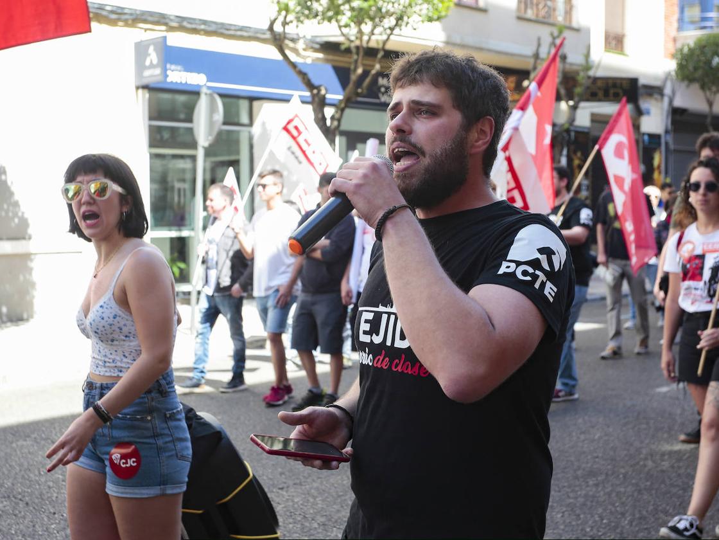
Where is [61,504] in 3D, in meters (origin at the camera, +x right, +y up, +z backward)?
(-1.69, -1.33, -5.20)

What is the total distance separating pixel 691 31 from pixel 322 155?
21.0m

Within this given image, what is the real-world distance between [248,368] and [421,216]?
25.7ft

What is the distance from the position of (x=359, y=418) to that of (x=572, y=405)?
236 inches

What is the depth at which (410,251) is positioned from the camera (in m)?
1.81

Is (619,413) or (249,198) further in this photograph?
(249,198)

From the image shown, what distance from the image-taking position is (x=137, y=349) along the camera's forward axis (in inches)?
123

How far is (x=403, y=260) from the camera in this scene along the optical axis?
71.3 inches

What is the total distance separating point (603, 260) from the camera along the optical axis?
1108 cm

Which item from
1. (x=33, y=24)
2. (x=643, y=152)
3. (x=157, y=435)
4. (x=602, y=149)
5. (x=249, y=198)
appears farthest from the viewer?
(x=643, y=152)

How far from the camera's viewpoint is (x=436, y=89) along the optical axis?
204 cm

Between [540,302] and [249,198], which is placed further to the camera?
[249,198]

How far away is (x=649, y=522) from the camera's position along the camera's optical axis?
491cm

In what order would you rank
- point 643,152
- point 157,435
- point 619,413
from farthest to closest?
point 643,152 > point 619,413 > point 157,435

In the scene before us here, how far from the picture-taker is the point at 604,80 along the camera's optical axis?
22154 mm

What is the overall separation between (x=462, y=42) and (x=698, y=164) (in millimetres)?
14536

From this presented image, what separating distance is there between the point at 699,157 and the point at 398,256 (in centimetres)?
506

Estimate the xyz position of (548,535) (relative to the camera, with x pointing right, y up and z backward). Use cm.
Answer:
(98, -138, -474)

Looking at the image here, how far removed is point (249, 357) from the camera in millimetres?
10625

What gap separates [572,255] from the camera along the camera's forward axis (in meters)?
8.40

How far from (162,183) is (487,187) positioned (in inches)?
544

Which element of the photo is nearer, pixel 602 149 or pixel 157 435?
pixel 157 435

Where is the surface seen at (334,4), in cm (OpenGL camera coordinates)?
(-38, 410, -1412)
